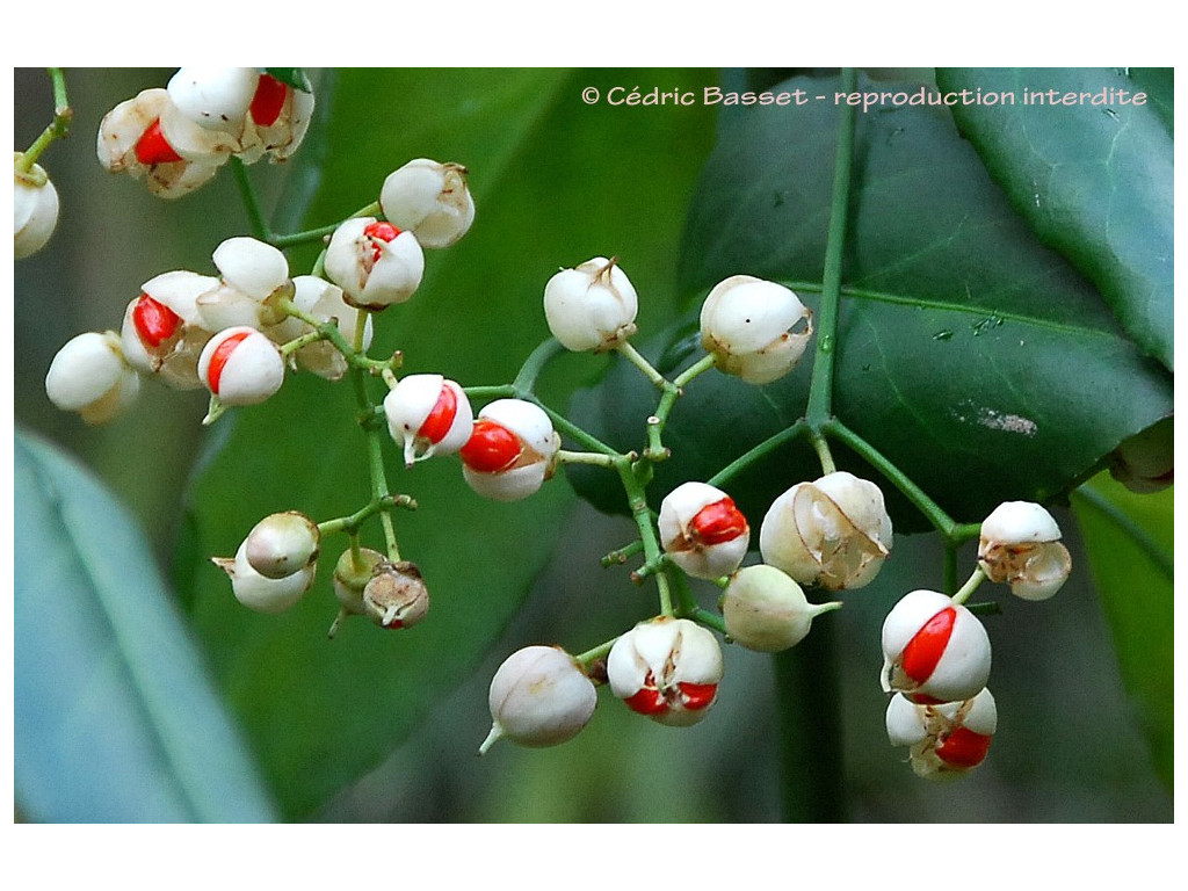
Is the white fruit with red seed near (241, 366) less than 40 cm from the camera? Return a boolean.
True

Estimate depth: the white seed capsule near (828, 533).
20.1 cm

camera to the red seed near (928, 645) distance pls
19.7 cm

Distance of the point at (656, 685) from the lens?
19.6 cm

From the viewpoint of this shot, is the point at (205, 479) under 10 cm away? Return a boolean.
False

